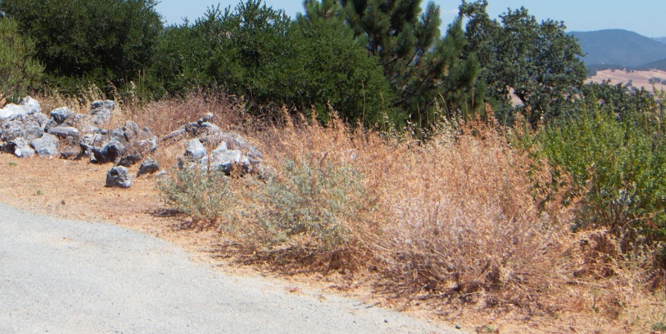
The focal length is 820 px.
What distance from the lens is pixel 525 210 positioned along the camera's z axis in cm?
663

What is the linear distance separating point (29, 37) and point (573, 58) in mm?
20615

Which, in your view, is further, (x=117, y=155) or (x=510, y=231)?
(x=117, y=155)

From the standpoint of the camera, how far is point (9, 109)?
14.0 metres

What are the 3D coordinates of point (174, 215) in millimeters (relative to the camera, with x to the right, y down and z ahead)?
(-1682, 521, 8578)

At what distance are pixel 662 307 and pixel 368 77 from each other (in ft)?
28.3

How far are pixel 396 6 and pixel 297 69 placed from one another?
33.3ft

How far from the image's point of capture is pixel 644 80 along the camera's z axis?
6112cm

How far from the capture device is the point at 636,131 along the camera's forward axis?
7629 millimetres

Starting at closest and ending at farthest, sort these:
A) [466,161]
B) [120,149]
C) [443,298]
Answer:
[443,298] < [466,161] < [120,149]

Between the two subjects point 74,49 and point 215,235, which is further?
point 74,49

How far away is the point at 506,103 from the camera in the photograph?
18.8m

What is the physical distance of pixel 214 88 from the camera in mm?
14350

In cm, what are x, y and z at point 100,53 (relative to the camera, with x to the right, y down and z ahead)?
(-565, -274, 1916)

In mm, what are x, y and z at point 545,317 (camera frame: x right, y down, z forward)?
(1366, 983, 5945)

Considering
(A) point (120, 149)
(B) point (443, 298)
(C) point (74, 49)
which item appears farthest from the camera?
(C) point (74, 49)

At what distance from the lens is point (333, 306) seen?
594 centimetres

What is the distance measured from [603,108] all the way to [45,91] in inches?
488

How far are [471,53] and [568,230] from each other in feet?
63.2

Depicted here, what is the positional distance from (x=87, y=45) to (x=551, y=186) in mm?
14092

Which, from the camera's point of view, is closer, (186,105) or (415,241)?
(415,241)

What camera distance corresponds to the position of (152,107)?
1345 cm

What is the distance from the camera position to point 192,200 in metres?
8.20
